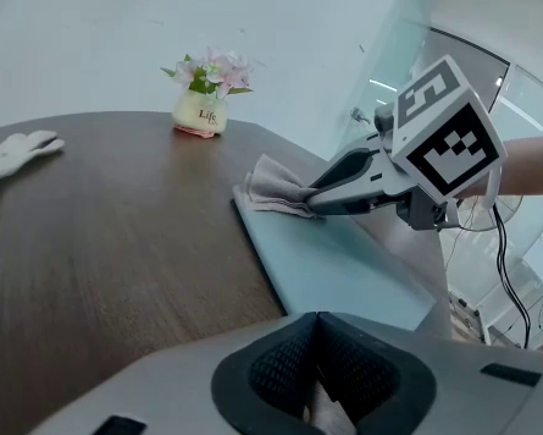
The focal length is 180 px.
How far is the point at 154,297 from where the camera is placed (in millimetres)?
114

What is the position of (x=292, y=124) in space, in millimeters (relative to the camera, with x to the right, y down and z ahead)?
(96, -510, 949)

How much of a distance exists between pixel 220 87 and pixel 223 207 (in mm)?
274

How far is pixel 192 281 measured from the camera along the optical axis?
0.433 feet

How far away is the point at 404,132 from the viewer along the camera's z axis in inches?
3.79

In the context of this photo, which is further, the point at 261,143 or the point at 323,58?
the point at 323,58

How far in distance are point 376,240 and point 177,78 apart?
0.479 meters

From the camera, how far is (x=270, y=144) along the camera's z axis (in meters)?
0.529

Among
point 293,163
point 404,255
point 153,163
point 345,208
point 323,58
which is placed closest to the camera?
point 345,208

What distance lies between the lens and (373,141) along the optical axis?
173 mm

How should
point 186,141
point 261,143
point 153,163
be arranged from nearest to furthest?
point 153,163
point 186,141
point 261,143

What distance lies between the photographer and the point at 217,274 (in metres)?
0.143

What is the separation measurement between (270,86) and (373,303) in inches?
34.95

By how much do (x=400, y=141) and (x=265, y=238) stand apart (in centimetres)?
13.5

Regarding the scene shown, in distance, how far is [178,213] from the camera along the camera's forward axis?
18.9 centimetres

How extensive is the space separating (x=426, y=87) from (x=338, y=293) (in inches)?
6.93

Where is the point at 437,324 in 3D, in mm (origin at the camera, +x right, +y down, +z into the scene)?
(171, 118, 128)

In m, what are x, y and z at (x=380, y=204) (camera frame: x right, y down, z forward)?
(0.107, -0.014, 0.162)

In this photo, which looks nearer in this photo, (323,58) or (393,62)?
(323,58)

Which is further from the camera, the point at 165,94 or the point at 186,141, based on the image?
the point at 165,94

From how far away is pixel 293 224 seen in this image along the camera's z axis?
0.200m

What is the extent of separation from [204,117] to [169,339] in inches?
16.83

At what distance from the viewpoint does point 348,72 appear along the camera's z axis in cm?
95.8
